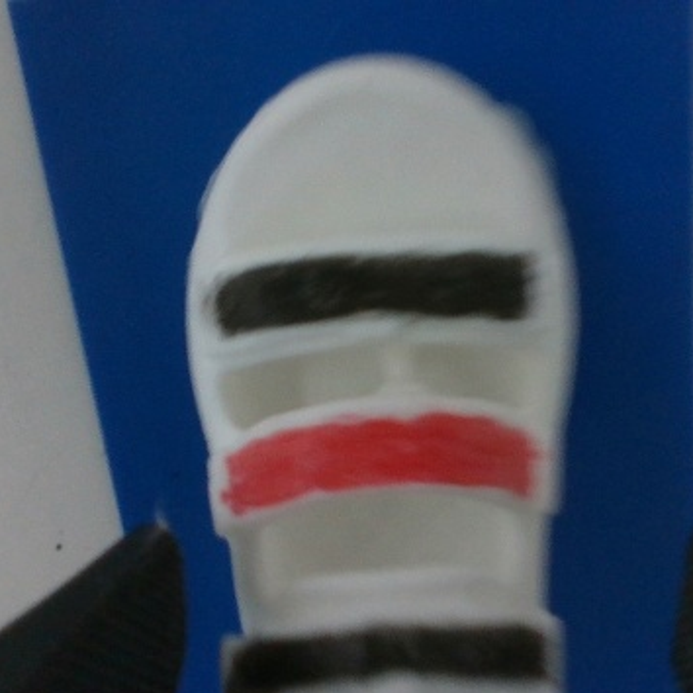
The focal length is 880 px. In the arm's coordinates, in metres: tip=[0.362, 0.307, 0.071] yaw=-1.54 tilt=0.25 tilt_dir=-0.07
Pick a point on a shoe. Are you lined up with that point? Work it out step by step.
Shoe: at (378, 353)
Spot straight below the gripper: (437, 586)
Gap right in the picture: about -0.008 m
Gap up in the picture: about 0.031 m
Picture right, in the arm's axes = (cos(yaw), sin(yaw)) = (cos(-1.54), sin(-1.54)) = (0.031, -1.000)
Picture up, in the arm's axes = (-sin(yaw), cos(yaw)) = (1.000, 0.031)
Move = gap right * picture right + gap up * picture up = -0.008 * (0.031, -1.000) + 0.031 * (1.000, 0.031) = (0.031, 0.009) m
New position = tip + move = (0.362, 0.307) + (0.031, 0.009) = (0.393, 0.316) m
Length of the move = sqrt(0.031^2 + 0.009^2) = 0.032 m
Lined up (within 0.02 m)? 0.032 >= 0.02, so no
